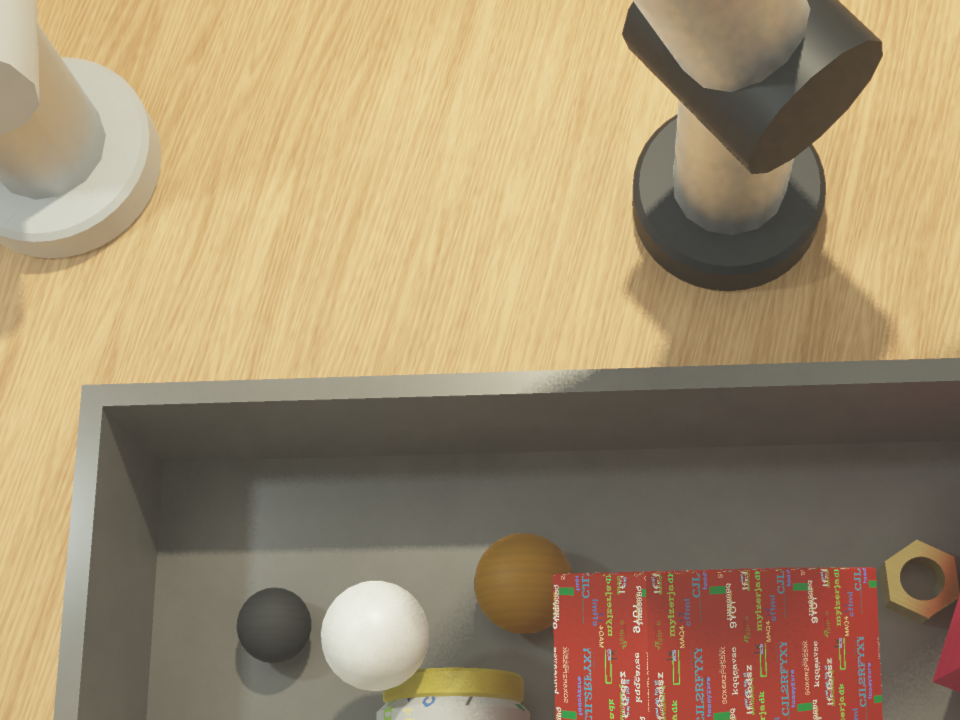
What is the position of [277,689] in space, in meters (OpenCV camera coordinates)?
(-0.118, 0.192, 0.886)

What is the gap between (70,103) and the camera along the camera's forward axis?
3.008ft

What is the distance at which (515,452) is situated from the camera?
3.017 ft

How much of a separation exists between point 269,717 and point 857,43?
49.3cm

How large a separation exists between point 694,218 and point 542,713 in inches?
12.04

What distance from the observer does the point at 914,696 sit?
85.4cm

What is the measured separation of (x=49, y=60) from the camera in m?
0.88

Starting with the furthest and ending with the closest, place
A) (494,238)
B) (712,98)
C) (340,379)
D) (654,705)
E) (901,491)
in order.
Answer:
(494,238), (901,491), (340,379), (712,98), (654,705)

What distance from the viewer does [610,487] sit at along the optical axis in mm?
908

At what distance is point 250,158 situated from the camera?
1003 mm

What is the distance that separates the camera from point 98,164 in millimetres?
972

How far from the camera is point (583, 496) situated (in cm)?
90.7

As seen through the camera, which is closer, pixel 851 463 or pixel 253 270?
pixel 851 463

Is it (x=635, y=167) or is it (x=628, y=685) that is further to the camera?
(x=635, y=167)

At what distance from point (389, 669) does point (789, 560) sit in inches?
9.99

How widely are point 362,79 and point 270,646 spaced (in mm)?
384

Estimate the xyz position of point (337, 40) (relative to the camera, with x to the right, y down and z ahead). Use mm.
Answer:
(-96, -215, 1026)
